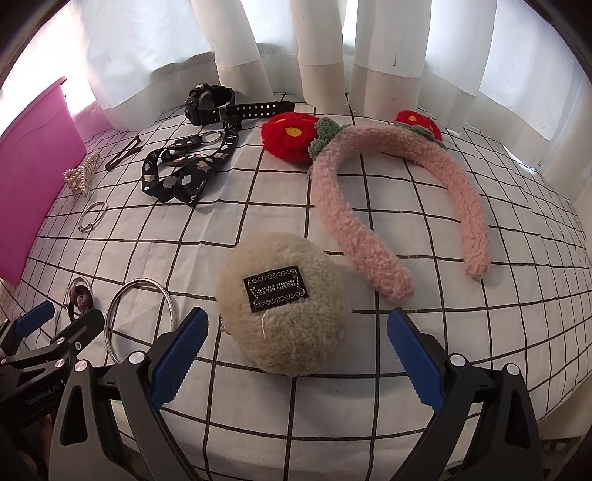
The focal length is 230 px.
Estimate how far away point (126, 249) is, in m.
0.156
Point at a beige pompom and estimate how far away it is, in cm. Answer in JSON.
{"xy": [296, 338], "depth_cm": 8.6}
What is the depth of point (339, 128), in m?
0.164
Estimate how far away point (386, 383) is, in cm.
10.6
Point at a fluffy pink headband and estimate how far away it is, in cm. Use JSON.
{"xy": [414, 144], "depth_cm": 17.4}
